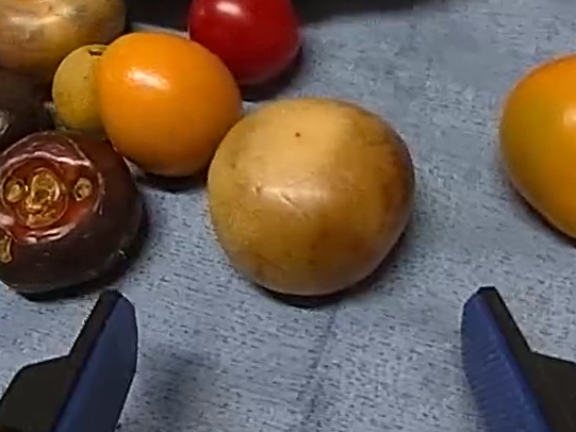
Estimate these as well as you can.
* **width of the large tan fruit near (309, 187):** 4.3 cm
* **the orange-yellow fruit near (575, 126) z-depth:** 13.1 cm
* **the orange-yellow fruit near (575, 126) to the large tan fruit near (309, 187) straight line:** 5.8 cm
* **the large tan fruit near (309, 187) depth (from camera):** 12.8 cm
